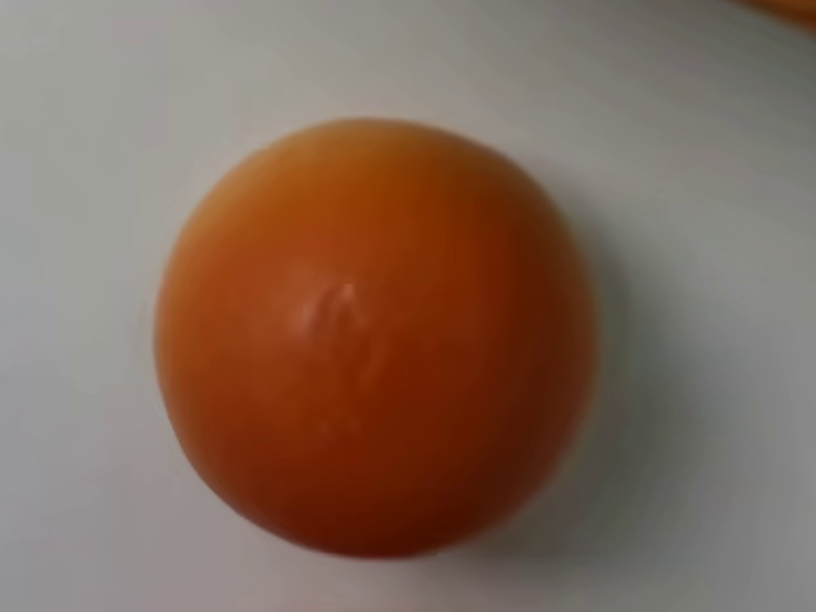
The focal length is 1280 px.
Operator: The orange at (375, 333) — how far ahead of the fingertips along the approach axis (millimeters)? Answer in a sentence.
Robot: In the gripper's forward direction, the gap from the tips to the orange at (375, 333) measures 55 mm.
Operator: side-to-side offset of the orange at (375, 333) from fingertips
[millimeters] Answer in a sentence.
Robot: Relative to the jaws, the side-to-side position of the orange at (375, 333) is 8 mm right.
